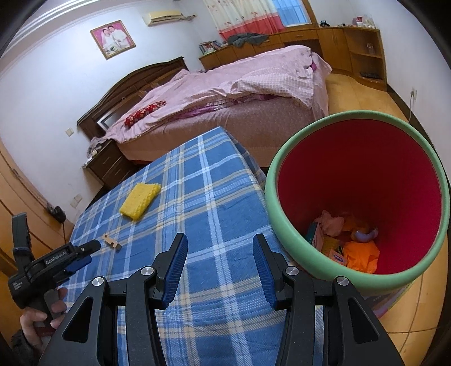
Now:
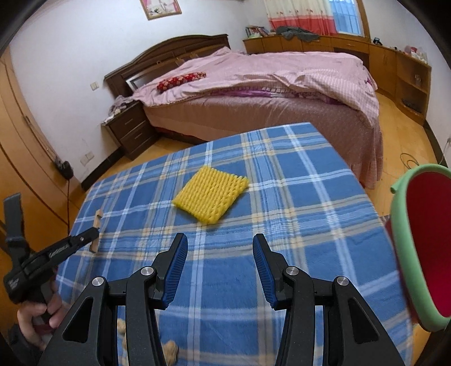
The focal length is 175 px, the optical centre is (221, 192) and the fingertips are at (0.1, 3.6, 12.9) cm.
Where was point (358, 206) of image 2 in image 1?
[235, 180]
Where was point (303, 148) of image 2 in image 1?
[205, 150]
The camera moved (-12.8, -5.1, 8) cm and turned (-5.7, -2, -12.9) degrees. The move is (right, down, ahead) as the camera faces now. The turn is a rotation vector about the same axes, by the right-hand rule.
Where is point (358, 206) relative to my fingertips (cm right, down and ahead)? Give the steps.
Match in image 1: (235, 180)
Lens distortion: too large to triangulate
Depth by eye ≈ 15.8 cm
Right of the camera ≈ 16.2 cm
Down from the camera ≈ 1.7 cm
From the fingertips = (right, down, depth) - fingertips = (16.2, 1.7, 15.8) - (0.1, 3.6, 12.9) = (16.1, -1.9, 2.9) cm
Between the fingers? no
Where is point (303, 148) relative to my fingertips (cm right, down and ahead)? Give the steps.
Match in image 1: (205, 150)
Lens distortion: too large to triangulate
Depth by eye ≈ 25.0 cm
Right of the camera ≈ 13.0 cm
Down from the camera ≈ -7.0 cm
From the fingertips = (right, down, depth) - fingertips = (13.0, -7.0, 25.0) - (0.1, 3.6, 12.9) = (12.9, -10.6, 12.1) cm
Between the fingers? no
